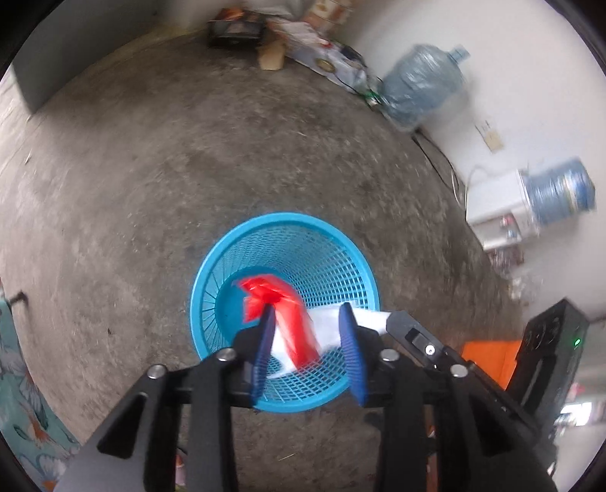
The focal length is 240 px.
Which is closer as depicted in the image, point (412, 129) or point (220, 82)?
point (220, 82)

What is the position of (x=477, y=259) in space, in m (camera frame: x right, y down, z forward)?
(0.938, 0.061, 1.009)

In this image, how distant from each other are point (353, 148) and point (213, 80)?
534 mm

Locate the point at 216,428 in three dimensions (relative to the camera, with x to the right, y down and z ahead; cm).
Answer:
(-2.5, 5.2, 4.9)

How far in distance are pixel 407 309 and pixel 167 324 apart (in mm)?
682

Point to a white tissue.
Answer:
(330, 322)

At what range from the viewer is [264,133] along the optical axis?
2.020 feet

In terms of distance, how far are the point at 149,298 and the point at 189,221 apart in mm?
191

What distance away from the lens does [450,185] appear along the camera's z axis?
1.018 metres

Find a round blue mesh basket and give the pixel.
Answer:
(285,221)

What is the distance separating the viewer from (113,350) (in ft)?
1.111

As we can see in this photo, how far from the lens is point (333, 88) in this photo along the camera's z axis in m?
0.812

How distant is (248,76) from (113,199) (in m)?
0.587

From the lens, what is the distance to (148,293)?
16.03 inches

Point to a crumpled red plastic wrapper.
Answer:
(281, 307)

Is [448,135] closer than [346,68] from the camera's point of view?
No

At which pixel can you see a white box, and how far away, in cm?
[499,204], 84.4 cm

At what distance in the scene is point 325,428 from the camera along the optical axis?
0.483m

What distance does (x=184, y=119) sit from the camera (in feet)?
1.710

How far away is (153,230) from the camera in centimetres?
43.9

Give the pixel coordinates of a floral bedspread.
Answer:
[21, 398]
